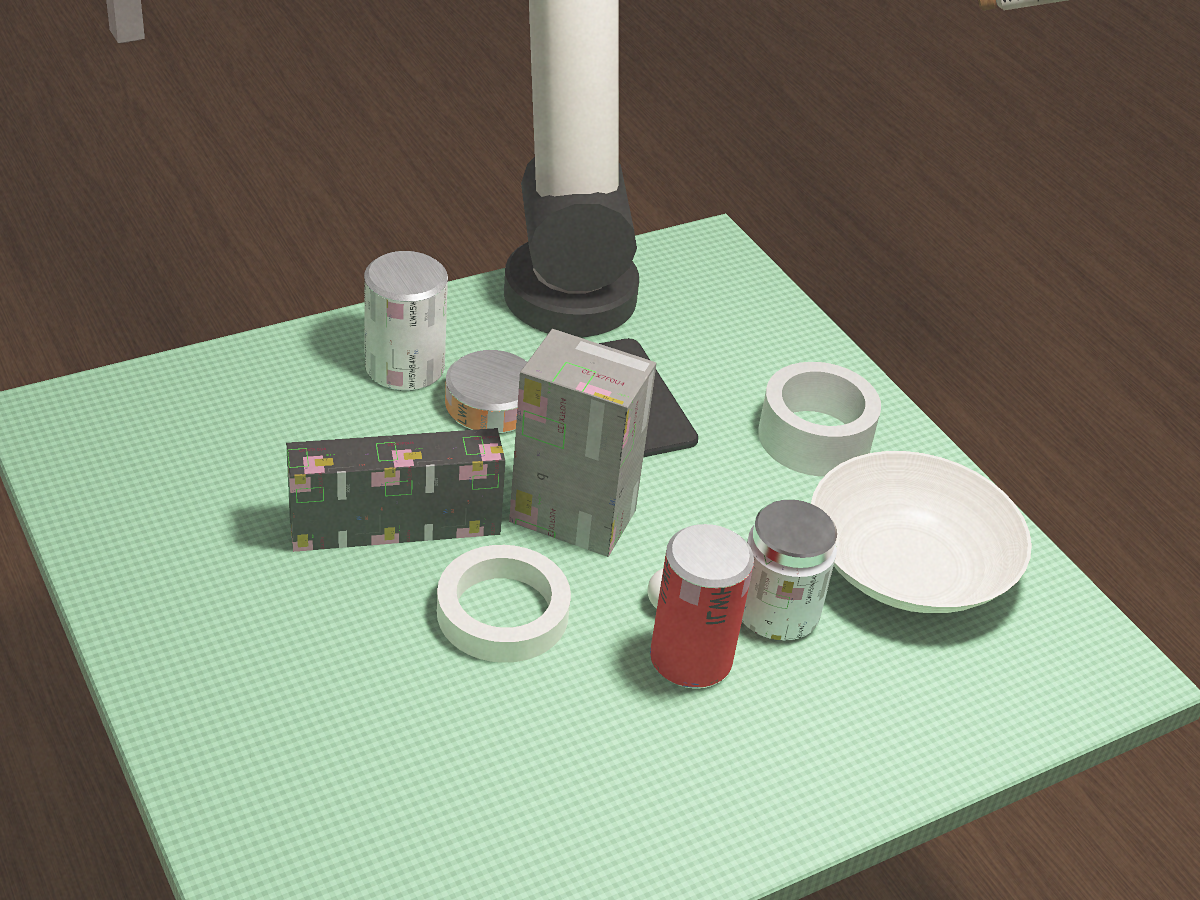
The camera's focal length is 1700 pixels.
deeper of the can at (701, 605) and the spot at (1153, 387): spot at (1153, 387)
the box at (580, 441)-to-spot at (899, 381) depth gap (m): 1.38
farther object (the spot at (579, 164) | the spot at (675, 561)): spot at (579, 164)
